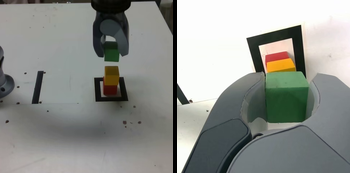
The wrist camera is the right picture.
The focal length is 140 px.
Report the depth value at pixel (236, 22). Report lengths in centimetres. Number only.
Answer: 23.9
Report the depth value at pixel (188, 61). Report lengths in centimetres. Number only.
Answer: 27.3
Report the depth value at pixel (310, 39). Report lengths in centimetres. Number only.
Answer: 25.2
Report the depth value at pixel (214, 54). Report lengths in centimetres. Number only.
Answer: 26.6
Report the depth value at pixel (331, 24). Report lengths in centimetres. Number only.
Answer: 23.9
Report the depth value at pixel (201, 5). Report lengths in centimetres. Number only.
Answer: 22.7
